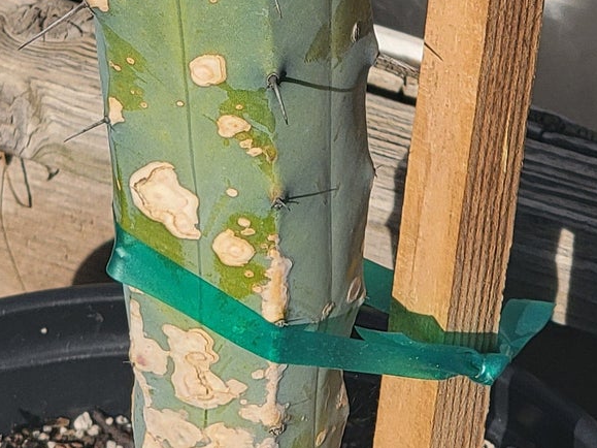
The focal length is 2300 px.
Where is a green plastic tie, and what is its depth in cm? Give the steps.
Position in the image: (329, 331)
Opposite edges: (111, 278), (517, 355)
Apparent size = sqrt((517 - 111)^2 + (355 - 278)^2) = 413 px
Physical size: about 11.1 cm
Distance = focal length * physical size / apparent size = 2300 * 11.1 / 413 = 61.8 cm
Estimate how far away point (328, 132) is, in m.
0.592
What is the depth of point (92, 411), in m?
0.830
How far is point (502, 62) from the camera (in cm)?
59.1
